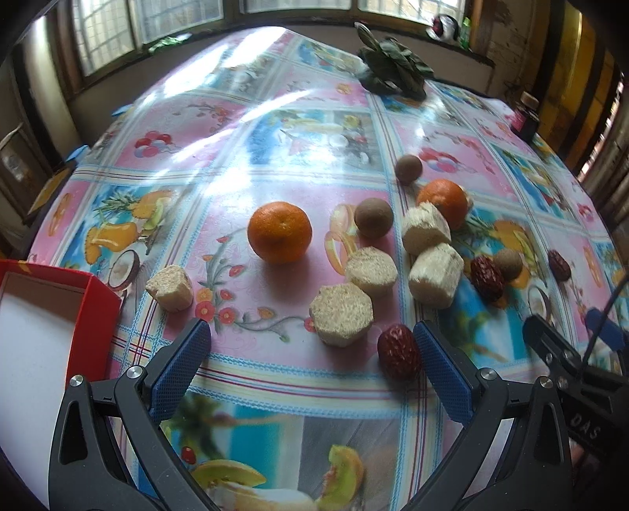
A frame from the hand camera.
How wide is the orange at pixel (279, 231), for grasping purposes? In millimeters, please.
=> 33 mm
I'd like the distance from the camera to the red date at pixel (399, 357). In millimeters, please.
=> 94 mm
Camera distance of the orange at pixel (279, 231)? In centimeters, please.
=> 11.5 cm
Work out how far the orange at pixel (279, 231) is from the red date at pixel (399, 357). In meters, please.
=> 0.080 m
